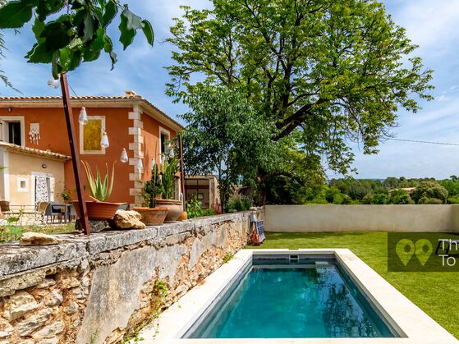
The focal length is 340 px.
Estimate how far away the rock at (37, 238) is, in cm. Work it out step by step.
Opposite edges: (19, 240), (61, 240)
True size ~ 31.2 cm
Size in pixels = 61 - 19 = 42 px
Depth = focal length * true size / size in pixels = 340 * 31.2 / 42 = 252.6 cm
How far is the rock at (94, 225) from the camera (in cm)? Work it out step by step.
Opposite edges: (74, 225), (110, 227)
True size ~ 37.7 cm
Size in pixels = sqrt((110 - 74)**2 + (227 - 225)**2) = 36 px
Depth = focal length * true size / size in pixels = 340 * 37.7 / 36 = 356.1 cm
